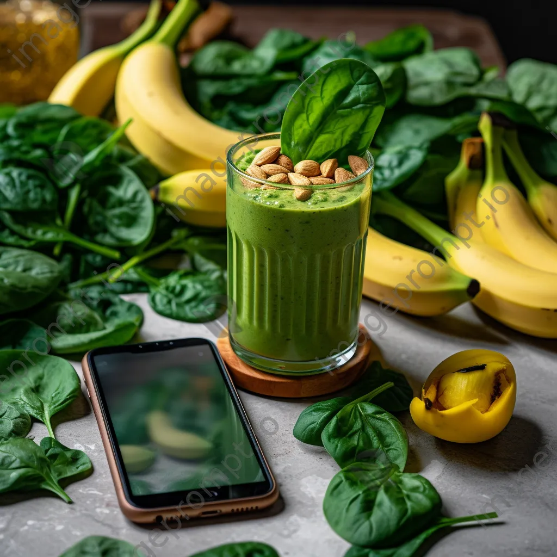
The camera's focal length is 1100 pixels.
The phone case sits 548 millimetres from the camera.
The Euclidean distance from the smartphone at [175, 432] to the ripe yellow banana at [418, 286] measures 195 millimetres.
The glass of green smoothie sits 604 millimetres from the camera.
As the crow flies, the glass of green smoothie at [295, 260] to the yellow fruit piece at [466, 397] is 119 millimetres.
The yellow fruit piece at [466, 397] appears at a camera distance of 597 millimetres.
